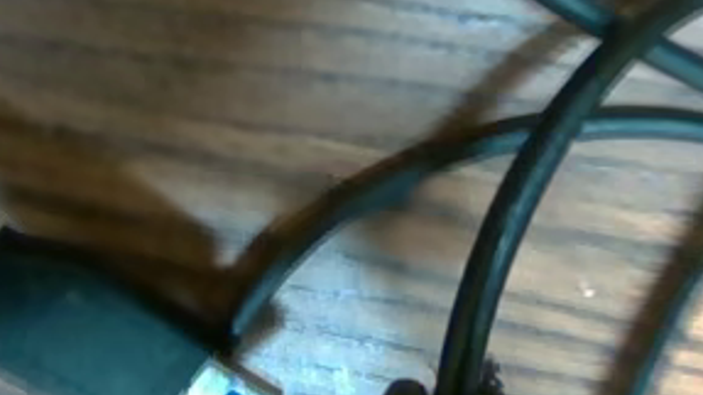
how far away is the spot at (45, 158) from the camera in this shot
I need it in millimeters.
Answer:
Approximately 104 millimeters.
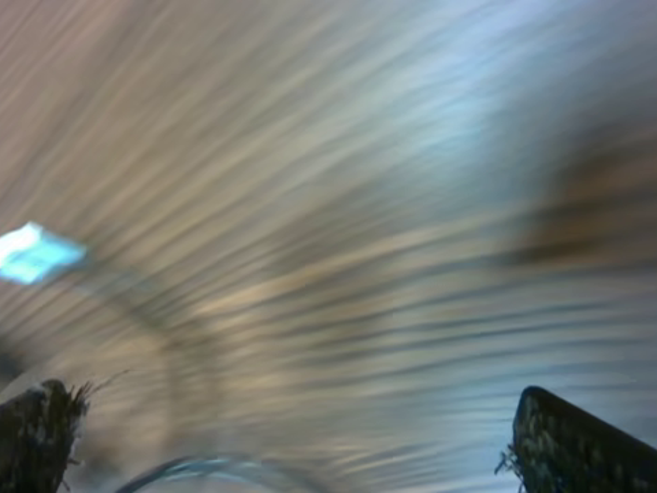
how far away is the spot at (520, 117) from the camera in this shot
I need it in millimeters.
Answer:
Approximately 118 millimeters.
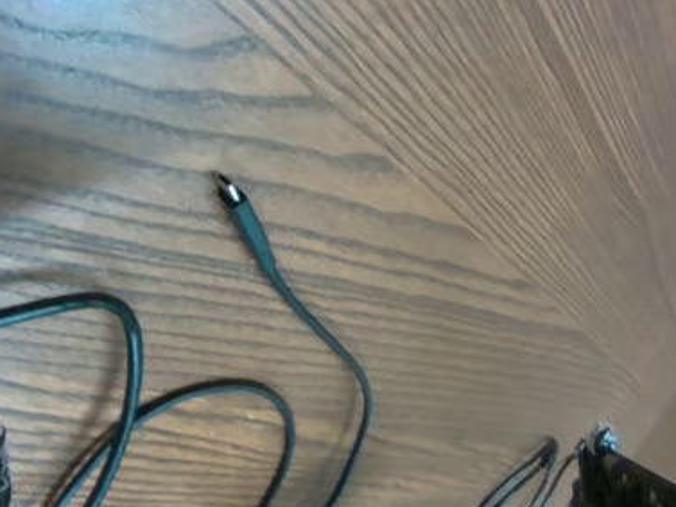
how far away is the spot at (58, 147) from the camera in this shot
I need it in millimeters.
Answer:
Approximately 145 millimeters.
